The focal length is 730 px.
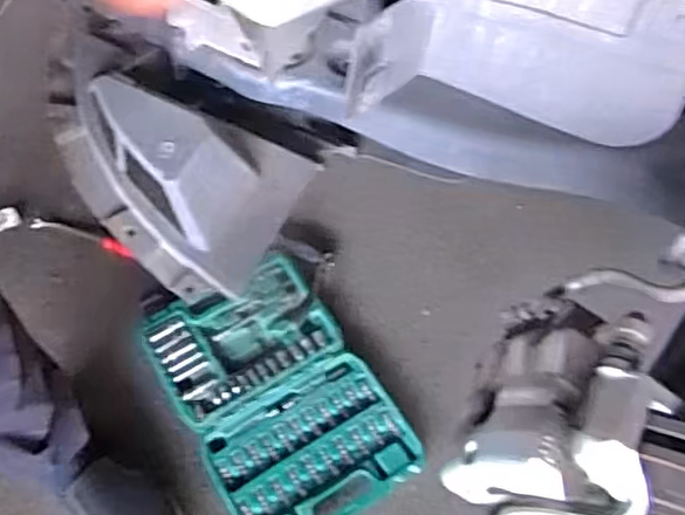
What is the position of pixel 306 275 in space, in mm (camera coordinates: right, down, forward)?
(-57, 28, 1130)

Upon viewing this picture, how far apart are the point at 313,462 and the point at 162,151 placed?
476 mm

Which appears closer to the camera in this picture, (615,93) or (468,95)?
(615,93)

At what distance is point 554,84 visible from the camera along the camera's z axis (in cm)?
71.4

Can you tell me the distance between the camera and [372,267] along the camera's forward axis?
3.888 ft

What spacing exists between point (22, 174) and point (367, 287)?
0.615m

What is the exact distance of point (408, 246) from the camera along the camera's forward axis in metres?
1.203

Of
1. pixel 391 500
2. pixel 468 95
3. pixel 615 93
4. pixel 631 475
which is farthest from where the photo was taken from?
pixel 391 500

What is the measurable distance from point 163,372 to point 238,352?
110 millimetres

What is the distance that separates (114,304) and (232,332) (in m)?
0.196

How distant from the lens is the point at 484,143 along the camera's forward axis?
815 mm

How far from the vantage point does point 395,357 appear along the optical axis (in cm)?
109.6

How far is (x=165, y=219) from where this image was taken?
0.759 metres

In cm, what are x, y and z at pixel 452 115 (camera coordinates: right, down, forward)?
(11.8, -15.3, 79.0)

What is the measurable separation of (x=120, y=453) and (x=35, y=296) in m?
0.308

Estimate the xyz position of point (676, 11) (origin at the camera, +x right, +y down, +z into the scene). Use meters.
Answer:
(0.251, -0.186, 0.562)

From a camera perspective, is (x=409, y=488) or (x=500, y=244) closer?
(x=409, y=488)

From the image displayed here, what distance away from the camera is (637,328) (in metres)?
0.511

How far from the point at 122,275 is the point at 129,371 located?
0.166 metres

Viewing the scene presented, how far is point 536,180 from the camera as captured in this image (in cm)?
83.9

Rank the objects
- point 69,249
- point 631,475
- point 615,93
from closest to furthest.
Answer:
1. point 631,475
2. point 615,93
3. point 69,249

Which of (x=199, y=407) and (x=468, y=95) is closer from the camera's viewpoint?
(x=468, y=95)

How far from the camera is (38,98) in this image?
4.299 ft
